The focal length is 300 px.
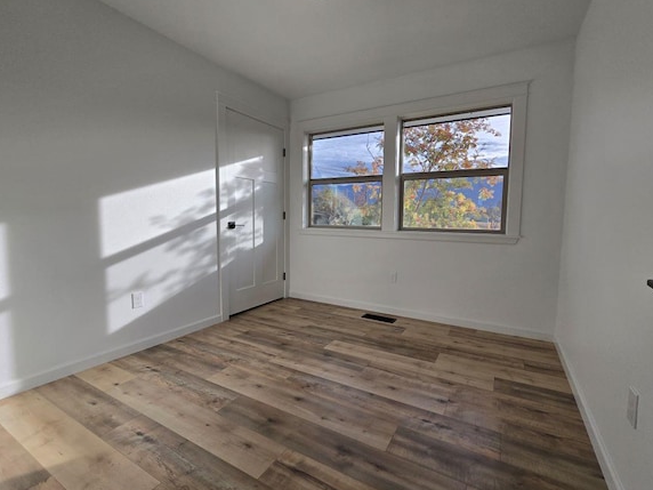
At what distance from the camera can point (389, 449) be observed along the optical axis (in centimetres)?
137

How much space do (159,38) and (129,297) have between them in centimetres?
203

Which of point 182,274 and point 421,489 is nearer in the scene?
point 421,489

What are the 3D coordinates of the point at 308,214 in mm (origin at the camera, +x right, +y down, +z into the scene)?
(-211, -388, 3799)

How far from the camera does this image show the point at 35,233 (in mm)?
1895

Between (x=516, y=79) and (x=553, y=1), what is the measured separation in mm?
642

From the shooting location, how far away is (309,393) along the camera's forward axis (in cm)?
181

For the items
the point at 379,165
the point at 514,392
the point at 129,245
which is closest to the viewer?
the point at 514,392

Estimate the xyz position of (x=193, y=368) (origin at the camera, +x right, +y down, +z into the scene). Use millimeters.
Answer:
(-913, 852, 2141)

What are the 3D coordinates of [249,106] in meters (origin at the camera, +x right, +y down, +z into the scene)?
(-0.80, -1.44, 3.19)

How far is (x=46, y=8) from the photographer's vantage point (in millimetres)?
1867

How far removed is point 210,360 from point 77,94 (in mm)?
1975

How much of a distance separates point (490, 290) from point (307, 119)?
272 cm

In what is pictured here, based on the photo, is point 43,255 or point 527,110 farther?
point 527,110

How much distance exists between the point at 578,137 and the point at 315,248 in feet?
8.67

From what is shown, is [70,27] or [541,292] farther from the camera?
[541,292]

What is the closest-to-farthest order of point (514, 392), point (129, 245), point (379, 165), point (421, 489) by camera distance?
point (421, 489)
point (514, 392)
point (129, 245)
point (379, 165)

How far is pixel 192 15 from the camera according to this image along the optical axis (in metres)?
2.20

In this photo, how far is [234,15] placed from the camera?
2184 millimetres

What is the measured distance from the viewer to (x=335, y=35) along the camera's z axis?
2.38 metres

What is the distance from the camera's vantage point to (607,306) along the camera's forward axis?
1303mm

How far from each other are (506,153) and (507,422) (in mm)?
2175

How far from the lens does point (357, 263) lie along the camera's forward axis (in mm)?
3412
